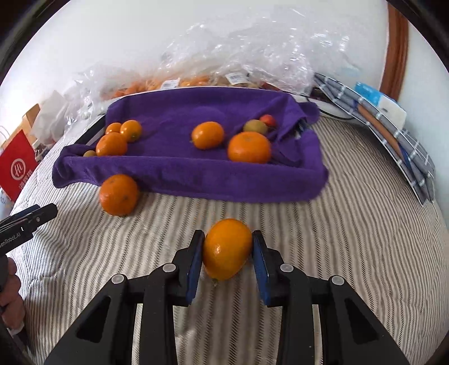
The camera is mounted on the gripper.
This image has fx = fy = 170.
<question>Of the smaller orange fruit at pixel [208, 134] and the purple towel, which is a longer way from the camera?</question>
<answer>The smaller orange fruit</answer>
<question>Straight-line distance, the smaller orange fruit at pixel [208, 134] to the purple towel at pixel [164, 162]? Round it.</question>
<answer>Approximately 7 cm</answer>
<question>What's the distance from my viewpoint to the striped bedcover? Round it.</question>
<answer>Approximately 13 cm</answer>
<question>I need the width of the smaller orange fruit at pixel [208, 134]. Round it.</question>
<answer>Approximately 4 cm</answer>
